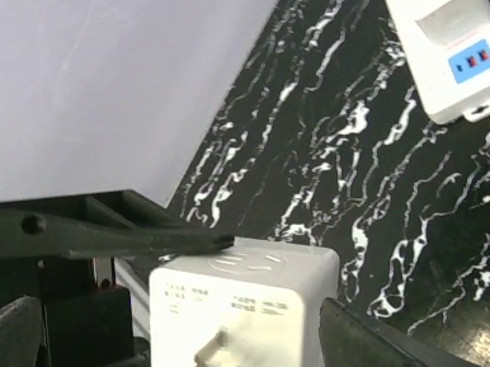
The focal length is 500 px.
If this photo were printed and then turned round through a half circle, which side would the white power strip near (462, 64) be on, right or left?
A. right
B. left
B
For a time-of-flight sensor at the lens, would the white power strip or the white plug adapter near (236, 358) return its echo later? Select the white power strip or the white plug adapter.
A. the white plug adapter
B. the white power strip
B
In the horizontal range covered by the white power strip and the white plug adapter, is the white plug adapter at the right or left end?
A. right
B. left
B
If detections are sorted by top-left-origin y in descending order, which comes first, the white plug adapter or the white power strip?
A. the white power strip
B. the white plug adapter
B
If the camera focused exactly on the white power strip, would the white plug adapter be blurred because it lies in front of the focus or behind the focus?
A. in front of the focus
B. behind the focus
A
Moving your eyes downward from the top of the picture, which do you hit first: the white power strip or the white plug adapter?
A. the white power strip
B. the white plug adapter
A
